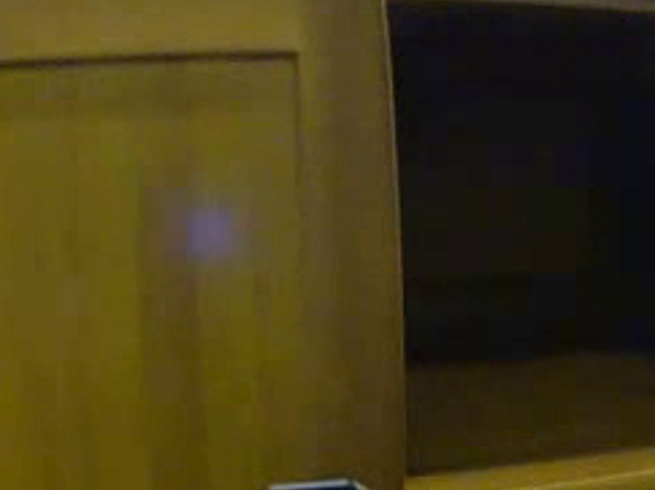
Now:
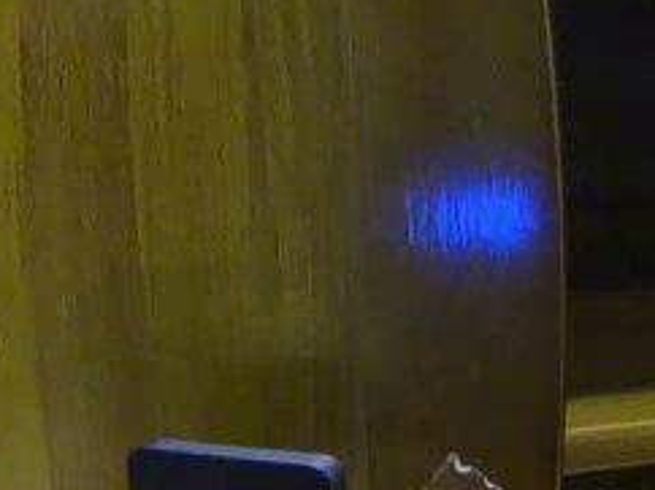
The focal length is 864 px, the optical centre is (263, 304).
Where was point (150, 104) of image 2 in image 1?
[186, 315]
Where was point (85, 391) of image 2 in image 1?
[148, 485]
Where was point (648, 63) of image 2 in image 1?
[548, 161]
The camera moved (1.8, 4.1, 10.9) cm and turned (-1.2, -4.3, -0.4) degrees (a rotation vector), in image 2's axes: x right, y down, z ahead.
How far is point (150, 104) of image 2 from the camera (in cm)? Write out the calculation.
In image 1: (186, 315)
Lens distortion: too large to triangulate
Estimated depth ≈ 15.7 cm
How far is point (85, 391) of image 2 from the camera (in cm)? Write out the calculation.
In image 1: (148, 485)
Lens distortion: too large to triangulate
Estimated depth ≈ 16.4 cm
